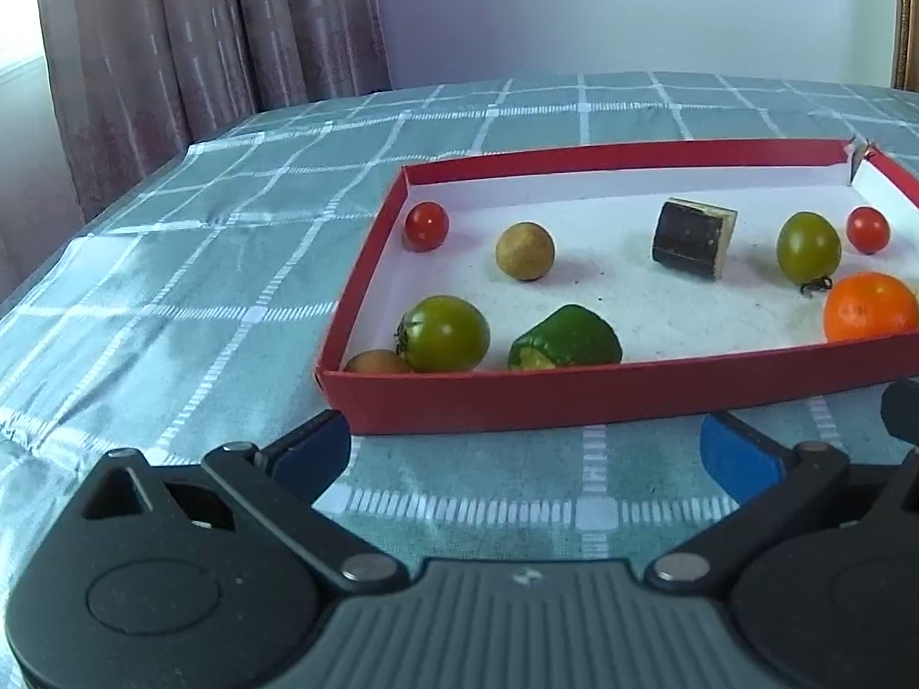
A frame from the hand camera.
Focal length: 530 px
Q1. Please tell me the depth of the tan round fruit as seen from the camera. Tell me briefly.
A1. The depth of the tan round fruit is 259 mm.

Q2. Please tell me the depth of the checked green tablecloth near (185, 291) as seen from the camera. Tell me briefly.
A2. The depth of the checked green tablecloth is 299 mm.

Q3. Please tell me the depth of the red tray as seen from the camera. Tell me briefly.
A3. The depth of the red tray is 182 mm.

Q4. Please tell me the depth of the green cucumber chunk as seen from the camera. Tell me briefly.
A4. The depth of the green cucumber chunk is 190 mm.

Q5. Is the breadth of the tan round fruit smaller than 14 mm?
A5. no

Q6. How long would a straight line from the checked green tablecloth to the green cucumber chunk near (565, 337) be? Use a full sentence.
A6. As the crow flies, the checked green tablecloth to the green cucumber chunk is 263 mm.

